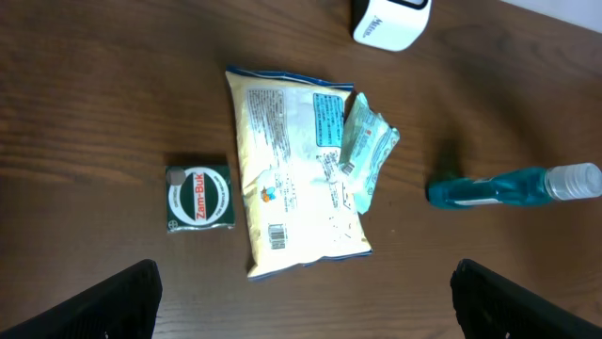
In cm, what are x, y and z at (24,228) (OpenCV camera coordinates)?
(-24.2, 5.1, 26.2)

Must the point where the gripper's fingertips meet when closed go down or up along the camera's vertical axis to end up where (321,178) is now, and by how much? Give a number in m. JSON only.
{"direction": "up", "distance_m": 0.025}

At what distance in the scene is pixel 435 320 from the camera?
0.391 metres

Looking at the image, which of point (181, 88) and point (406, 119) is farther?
point (406, 119)

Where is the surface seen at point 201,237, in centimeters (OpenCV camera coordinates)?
(-10.4, 6.9, 31.0)

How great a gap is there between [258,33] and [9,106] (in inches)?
10.06

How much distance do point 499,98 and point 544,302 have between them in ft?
1.752

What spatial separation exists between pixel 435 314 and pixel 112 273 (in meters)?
0.375

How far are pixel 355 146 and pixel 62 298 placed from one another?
1.033 ft

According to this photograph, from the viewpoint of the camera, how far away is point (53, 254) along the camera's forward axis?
0.266 m

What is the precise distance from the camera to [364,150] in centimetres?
35.5

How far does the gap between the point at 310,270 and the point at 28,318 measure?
25.5 cm

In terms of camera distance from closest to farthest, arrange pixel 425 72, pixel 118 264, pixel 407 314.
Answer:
pixel 118 264
pixel 407 314
pixel 425 72

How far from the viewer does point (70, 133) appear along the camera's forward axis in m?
0.286

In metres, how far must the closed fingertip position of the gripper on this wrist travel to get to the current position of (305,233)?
0.211

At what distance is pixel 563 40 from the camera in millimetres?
597

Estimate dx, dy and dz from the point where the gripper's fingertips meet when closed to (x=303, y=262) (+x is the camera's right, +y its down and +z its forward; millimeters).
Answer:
(1, 60, 217)

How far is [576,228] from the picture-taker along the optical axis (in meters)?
0.517

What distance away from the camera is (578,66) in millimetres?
600

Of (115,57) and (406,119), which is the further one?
(406,119)

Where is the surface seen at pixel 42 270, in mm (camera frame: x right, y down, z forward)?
(-226, 87, 262)

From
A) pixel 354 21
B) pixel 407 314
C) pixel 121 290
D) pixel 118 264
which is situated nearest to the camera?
pixel 121 290

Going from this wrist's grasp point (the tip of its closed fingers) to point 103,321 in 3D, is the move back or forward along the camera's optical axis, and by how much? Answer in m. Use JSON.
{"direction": "back", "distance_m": 0.027}

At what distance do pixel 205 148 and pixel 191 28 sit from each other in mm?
139

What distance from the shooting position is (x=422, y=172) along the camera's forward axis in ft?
1.385

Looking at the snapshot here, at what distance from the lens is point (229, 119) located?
1.118 ft

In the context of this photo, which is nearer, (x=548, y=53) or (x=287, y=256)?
(x=287, y=256)
